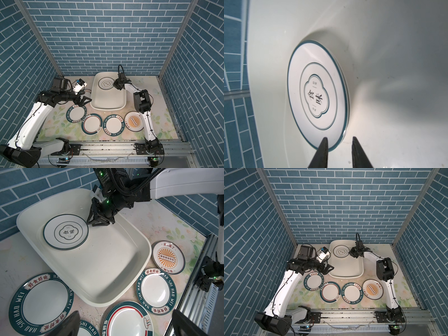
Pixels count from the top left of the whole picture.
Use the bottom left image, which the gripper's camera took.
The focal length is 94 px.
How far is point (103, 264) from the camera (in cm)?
40.8
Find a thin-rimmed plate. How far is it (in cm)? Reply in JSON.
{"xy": [65, 232], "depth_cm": 42.2}
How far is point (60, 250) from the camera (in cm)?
38.2
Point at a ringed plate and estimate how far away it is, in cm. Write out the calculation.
Position in the image: (128, 320)
Edge pixels: (105, 318), (150, 318)
Size in pixels = 150 - 105 = 45 px
Physical size ≈ 16.9 cm
Distance = focal length * physical size / size in pixels = 94 * 16.9 / 45 = 35.3 cm
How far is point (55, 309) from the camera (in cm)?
32.0
